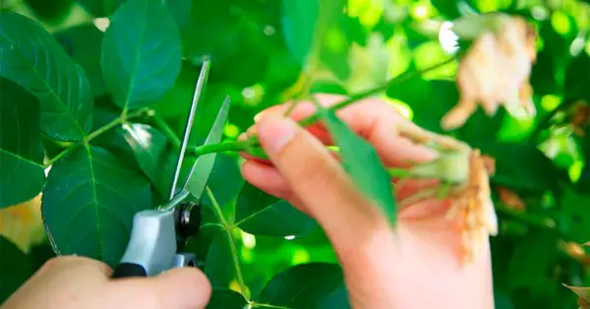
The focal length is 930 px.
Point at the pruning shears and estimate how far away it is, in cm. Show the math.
Location: (177, 211)
Endpoints: (146, 276), (208, 61)
Size in the image = sqrt((208 - 146)^2 + (276 - 61)^2) = 224 px
Physical size: about 10.7 cm
Depth = focal length * physical size / size in the image = 930 * 10.7 / 224 = 44.4 cm
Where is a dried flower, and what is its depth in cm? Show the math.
Location: (474, 208)
Endpoints: (471, 260), (476, 150)
Size in the image = sqrt((476 - 471)^2 + (260 - 150)^2) = 110 px
Physical size: about 4.3 cm
Depth = focal length * physical size / size in the image = 930 * 4.3 / 110 = 36.4 cm
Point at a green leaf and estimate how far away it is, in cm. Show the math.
Location: (92, 204)
Endpoints: (84, 255), (101, 149)
Size in the image = sqrt((101 - 84)^2 + (255 - 149)^2) = 107 px
Physical size: about 5.5 cm
Depth = focal length * physical size / size in the image = 930 * 5.5 / 107 = 47.8 cm
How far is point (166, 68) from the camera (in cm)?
51.8
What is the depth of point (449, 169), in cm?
35.2
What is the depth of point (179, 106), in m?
0.605
